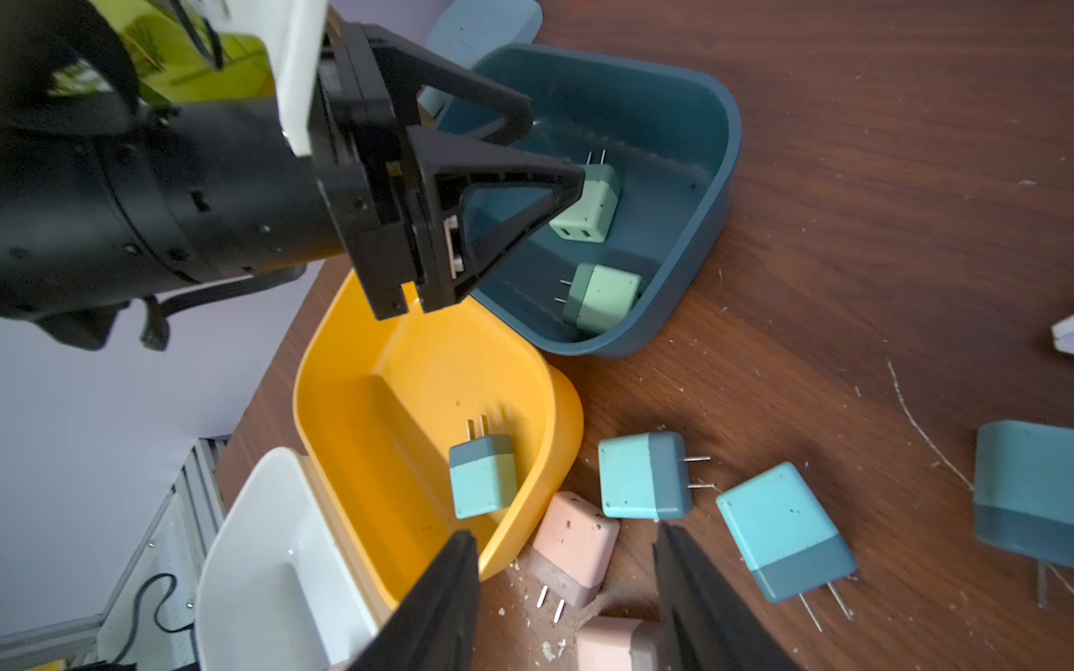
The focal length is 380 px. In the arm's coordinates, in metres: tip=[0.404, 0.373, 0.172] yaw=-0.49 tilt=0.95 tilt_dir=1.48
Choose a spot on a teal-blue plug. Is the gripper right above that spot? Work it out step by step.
Teal-blue plug: pixel (792, 546)
Spot straight below the gripper: (676, 525)
Gap right in the picture: about 0.054 m
Gap up in the picture: about -0.006 m
Picture right, in the arm's axes = (cos(yaw), sin(yaw)) = (cos(-0.49), sin(-0.49)) = (0.882, -0.471)
Picture up, in the arm's axes = (-sin(yaw), cos(yaw)) = (0.471, 0.882)
Move = gap right * picture right + gap up * picture up = 0.054 * (0.882, -0.471) + (-0.006) * (0.471, 0.882) = (0.045, -0.031) m
Goal = tip + move = (0.404, 0.373) + (0.045, -0.031) = (0.449, 0.342) m
Length of the move = sqrt(0.045^2 + (-0.031)^2) = 0.055 m
Lined up (within 0.02 m)? 0.055 >= 0.02, so no
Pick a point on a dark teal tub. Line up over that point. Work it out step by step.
Dark teal tub: pixel (650, 113)
Spot straight below the gripper: (676, 525)
Gap right in the picture: about 0.021 m (measured parallel to the ground, though from here the point appears left of the landing spot)
Gap up in the picture: about 0.230 m
Picture right, in the arm's axes = (cos(yaw), sin(yaw)) = (cos(-0.49), sin(-0.49)) = (0.882, -0.471)
Picture up, in the arm's axes = (-sin(yaw), cos(yaw)) = (0.471, 0.882)
Move = gap right * picture right + gap up * picture up = 0.021 * (0.882, -0.471) + 0.230 * (0.471, 0.882) = (0.127, 0.193) m
Goal = tip + move = (0.404, 0.373) + (0.127, 0.193) = (0.531, 0.566) m
Length of the move = sqrt(0.127^2 + 0.193^2) = 0.231 m
Lined up to begin with (within 0.02 m)? 0.231 >= 0.02, so no
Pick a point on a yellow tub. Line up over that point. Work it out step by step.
Yellow tub: pixel (393, 383)
Spot straight below the gripper: (676, 525)
Gap right in the picture: about -0.248 m
Gap up in the picture: about 0.107 m
Picture right, in the arm's axes = (cos(yaw), sin(yaw)) = (cos(-0.49), sin(-0.49)) = (0.882, -0.471)
Picture up, in the arm's axes = (-sin(yaw), cos(yaw)) = (0.471, 0.882)
Move = gap right * picture right + gap up * picture up = -0.248 * (0.882, -0.471) + 0.107 * (0.471, 0.882) = (-0.168, 0.211) m
Goal = tip + move = (0.404, 0.373) + (-0.168, 0.211) = (0.236, 0.584) m
Length of the move = sqrt((-0.168)^2 + 0.211^2) = 0.270 m
Lined up to begin with (within 0.02 m)? 0.270 >= 0.02, so no
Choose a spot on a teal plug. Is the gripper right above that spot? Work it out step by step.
Teal plug: pixel (483, 459)
Spot straight below the gripper: (676, 525)
Gap right in the picture: about -0.113 m
Gap up in the picture: about 0.034 m
Picture right, in the arm's axes = (cos(yaw), sin(yaw)) = (cos(-0.49), sin(-0.49)) = (0.882, -0.471)
Picture up, in the arm's axes = (-sin(yaw), cos(yaw)) = (0.471, 0.882)
Move = gap right * picture right + gap up * picture up = -0.113 * (0.882, -0.471) + 0.034 * (0.471, 0.882) = (-0.084, 0.083) m
Goal = tip + move = (0.404, 0.373) + (-0.084, 0.083) = (0.320, 0.456) m
Length of the move = sqrt((-0.084)^2 + 0.083^2) = 0.118 m
Lined up (within 0.02 m)? 0.118 >= 0.02, so no
